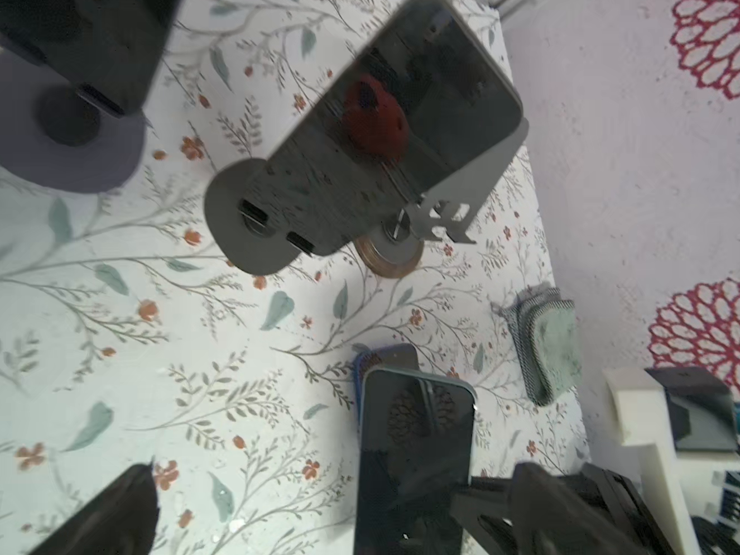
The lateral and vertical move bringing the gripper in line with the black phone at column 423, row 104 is 3.5 centimeters to the right and 7.4 centimeters up.
